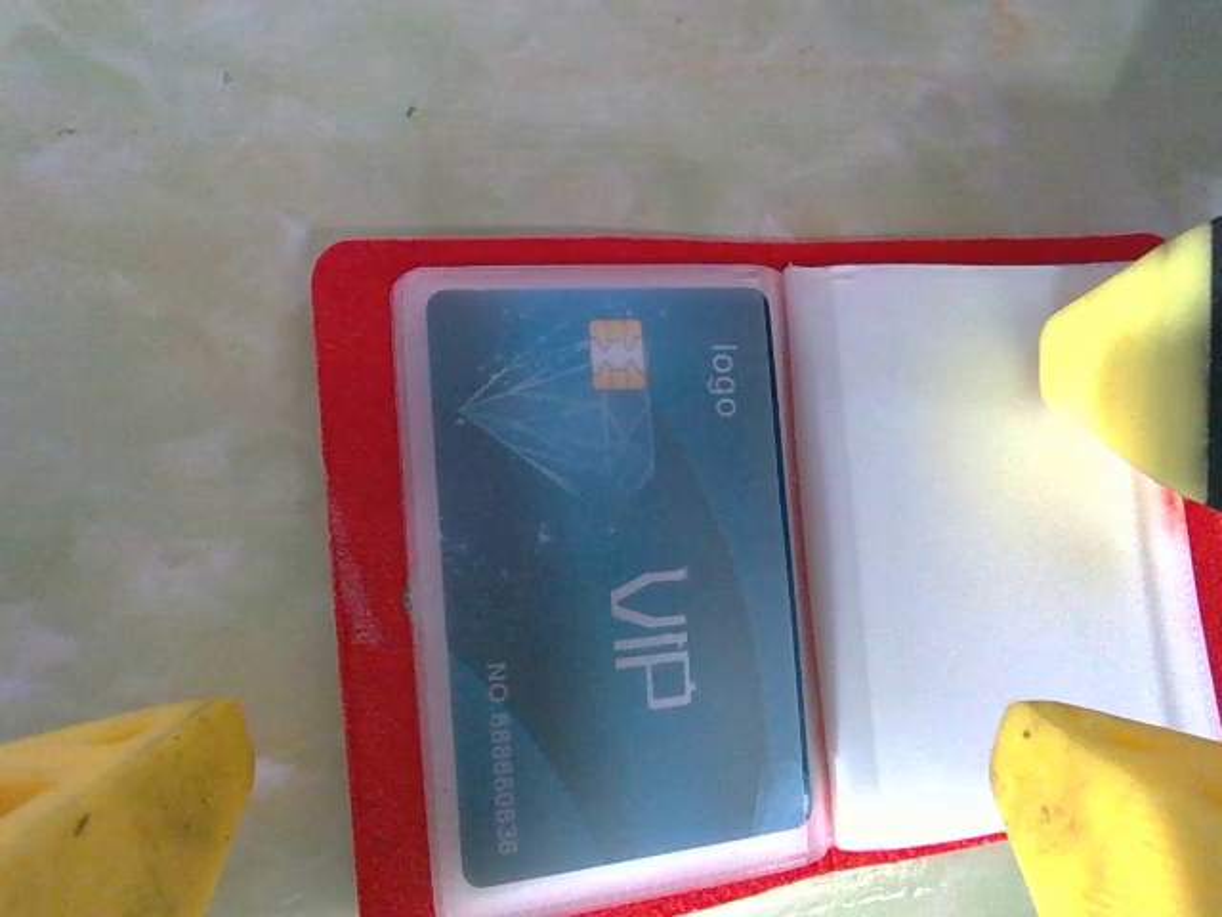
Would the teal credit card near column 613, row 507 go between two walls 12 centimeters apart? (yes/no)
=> yes
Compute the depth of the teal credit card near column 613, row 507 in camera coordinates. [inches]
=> 4.5 inches
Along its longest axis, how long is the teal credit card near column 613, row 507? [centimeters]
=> 8.6 centimeters
